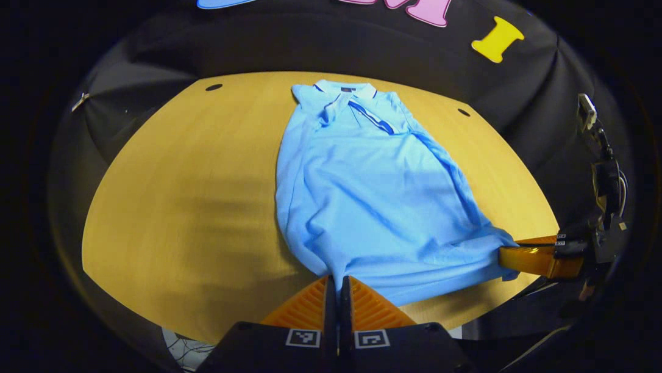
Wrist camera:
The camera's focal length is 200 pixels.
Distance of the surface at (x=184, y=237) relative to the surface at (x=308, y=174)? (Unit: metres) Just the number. 0.185
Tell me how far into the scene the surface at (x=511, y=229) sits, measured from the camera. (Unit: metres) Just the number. 0.240
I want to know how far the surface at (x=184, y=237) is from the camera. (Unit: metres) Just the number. 0.177
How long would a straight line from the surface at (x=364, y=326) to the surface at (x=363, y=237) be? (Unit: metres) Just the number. 0.138
